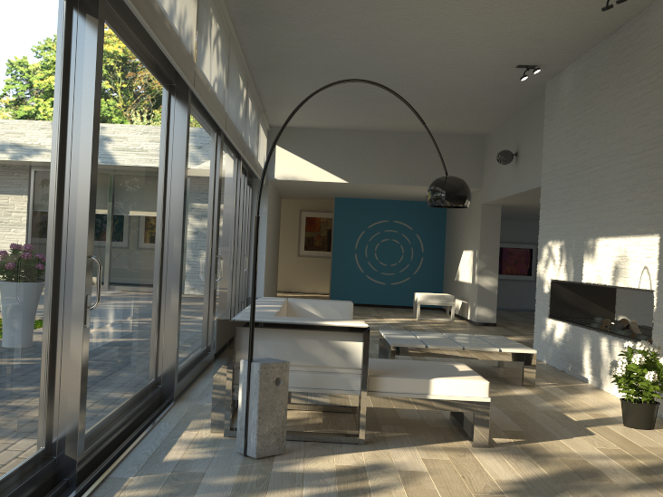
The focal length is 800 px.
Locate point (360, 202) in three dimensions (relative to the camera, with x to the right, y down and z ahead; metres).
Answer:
(0.59, -0.94, 16.42)

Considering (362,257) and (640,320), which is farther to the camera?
(362,257)

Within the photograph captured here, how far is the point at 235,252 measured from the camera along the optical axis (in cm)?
903

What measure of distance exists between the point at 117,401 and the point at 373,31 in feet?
14.3

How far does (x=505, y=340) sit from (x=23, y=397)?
5304 mm

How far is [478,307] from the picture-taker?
42.7 feet

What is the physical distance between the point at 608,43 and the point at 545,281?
2634mm

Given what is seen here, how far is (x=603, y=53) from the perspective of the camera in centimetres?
724

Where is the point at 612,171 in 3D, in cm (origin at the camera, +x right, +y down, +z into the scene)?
(236, -65, 688)

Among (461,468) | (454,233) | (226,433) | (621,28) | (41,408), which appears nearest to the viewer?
(41,408)

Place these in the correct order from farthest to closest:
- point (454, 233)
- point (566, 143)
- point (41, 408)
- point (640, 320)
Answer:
point (454, 233) → point (640, 320) → point (566, 143) → point (41, 408)

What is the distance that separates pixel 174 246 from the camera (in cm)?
527

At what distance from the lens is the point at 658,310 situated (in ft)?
19.2

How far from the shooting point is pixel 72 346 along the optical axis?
339 centimetres

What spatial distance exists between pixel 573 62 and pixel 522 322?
6.90 meters

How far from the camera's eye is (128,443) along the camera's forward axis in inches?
162

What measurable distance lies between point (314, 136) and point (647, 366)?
8.43 metres

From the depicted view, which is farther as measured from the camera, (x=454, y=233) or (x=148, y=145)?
(x=454, y=233)

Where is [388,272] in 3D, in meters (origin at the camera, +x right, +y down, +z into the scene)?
(1.15, 0.50, 16.42)

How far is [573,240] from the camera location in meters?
7.82

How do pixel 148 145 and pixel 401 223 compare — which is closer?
pixel 148 145

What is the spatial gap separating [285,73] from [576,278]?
3.88 m

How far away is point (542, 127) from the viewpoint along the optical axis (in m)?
9.70
